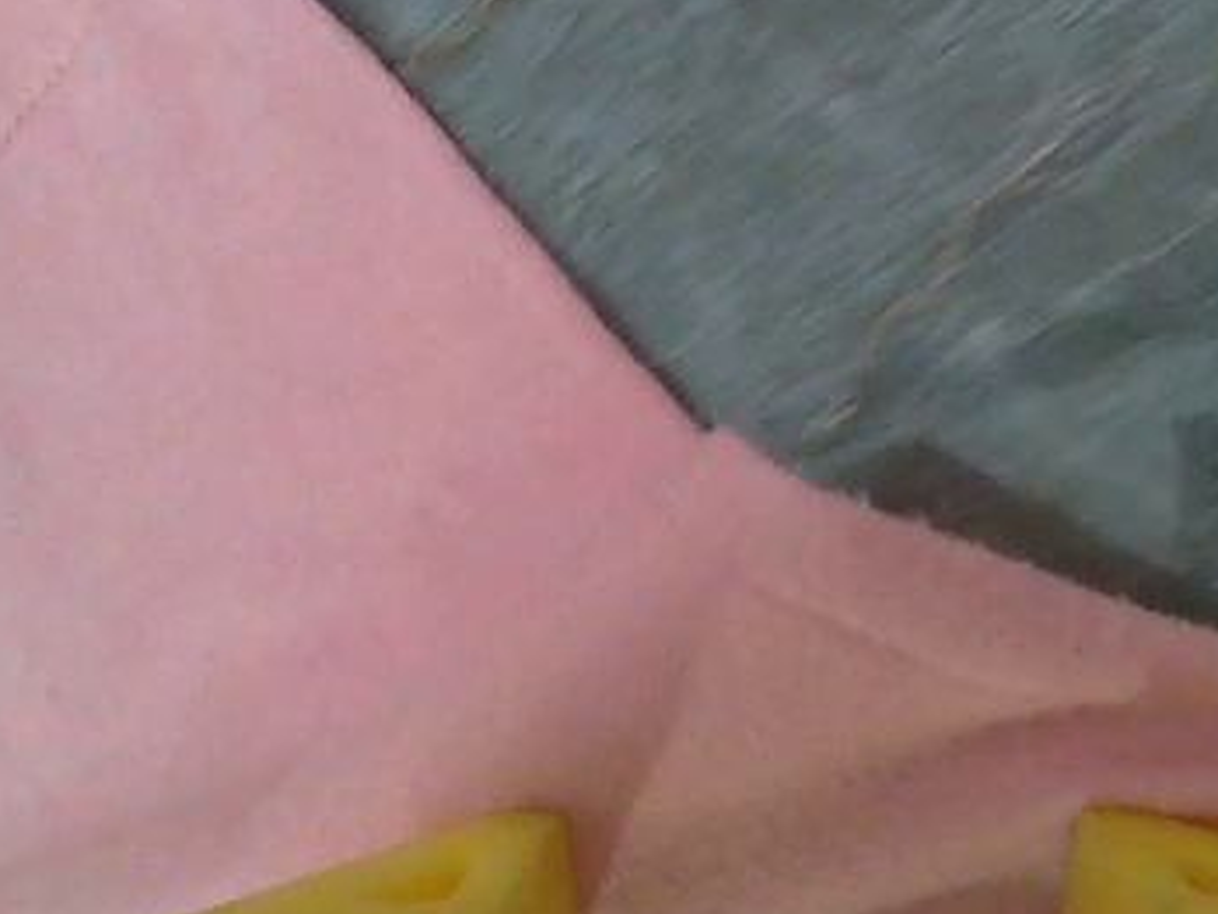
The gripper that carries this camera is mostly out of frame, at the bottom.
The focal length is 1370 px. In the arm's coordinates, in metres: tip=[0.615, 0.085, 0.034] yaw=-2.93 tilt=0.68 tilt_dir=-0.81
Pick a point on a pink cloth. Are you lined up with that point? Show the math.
Pink cloth: pixel (190, 523)
Spot straight below the gripper: (827, 867)
Error right in the picture ≈ -0.061 m
Error up in the picture ≈ 0.023 m
Picture right, in the arm's axes = (cos(yaw), sin(yaw)) = (cos(-2.93), sin(-2.93)) = (-0.978, -0.210)
Picture up, in the arm's axes = (-sin(yaw), cos(yaw)) = (0.210, -0.978)
Move = error right * picture right + error up * picture up = -0.061 * (-0.978, -0.210) + 0.023 * (0.210, -0.978) = (0.064, -0.010) m
Goal = tip + move = (0.615, 0.085) + (0.064, -0.010) = (0.679, 0.075) m
Length of the move = sqrt(0.064^2 + (-0.010)^2) = 0.065 m
Lined up (within 0.02 m)? 0.065 >= 0.02, so no
